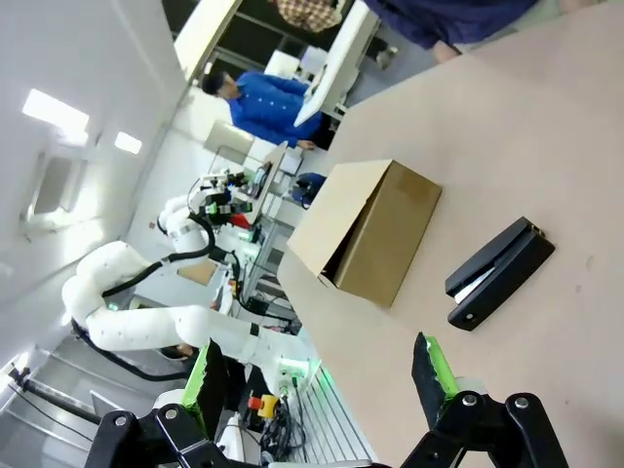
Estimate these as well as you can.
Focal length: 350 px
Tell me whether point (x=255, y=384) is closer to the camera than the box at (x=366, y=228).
nope
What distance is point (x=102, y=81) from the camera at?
2581 millimetres
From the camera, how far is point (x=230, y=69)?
5690 millimetres
